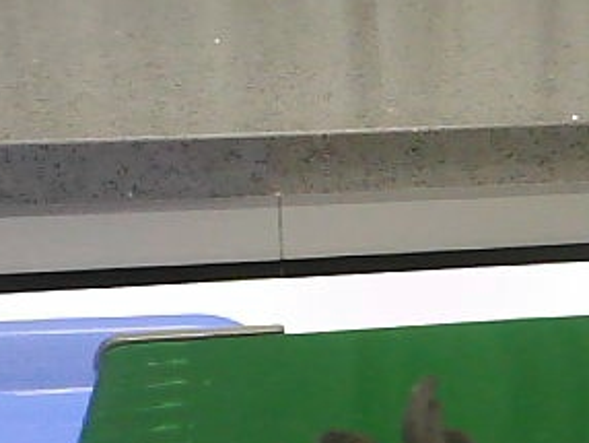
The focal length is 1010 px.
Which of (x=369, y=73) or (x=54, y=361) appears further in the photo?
(x=369, y=73)

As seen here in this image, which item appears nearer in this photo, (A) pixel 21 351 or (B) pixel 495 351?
(B) pixel 495 351

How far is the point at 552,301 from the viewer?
1.916 ft

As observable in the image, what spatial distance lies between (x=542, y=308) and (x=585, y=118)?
0.117m

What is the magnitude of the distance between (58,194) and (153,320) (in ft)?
0.386

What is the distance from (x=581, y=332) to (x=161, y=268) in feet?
0.949

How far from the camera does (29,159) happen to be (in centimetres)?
58.9

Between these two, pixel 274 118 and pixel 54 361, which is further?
pixel 274 118

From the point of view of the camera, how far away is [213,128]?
1.958ft

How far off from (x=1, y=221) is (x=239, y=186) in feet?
0.460

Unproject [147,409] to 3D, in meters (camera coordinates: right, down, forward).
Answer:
(-0.057, 0.073, 0.397)

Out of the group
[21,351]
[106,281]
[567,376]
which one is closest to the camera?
[567,376]

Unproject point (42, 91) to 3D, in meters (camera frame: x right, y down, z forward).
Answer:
(-0.159, -0.082, 0.668)

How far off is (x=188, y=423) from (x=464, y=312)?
23.9cm

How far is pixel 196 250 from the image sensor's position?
0.624 metres

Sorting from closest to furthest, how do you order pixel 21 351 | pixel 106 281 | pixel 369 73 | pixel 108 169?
pixel 21 351
pixel 108 169
pixel 106 281
pixel 369 73

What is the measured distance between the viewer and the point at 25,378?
1.709 ft

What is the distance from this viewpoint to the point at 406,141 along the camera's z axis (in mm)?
588

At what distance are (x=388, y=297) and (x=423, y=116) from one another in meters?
0.111

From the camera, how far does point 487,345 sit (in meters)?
0.422

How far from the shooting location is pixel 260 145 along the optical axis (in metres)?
0.588

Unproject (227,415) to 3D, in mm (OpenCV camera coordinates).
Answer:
(-26, 75, 392)

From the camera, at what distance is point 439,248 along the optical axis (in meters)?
0.622
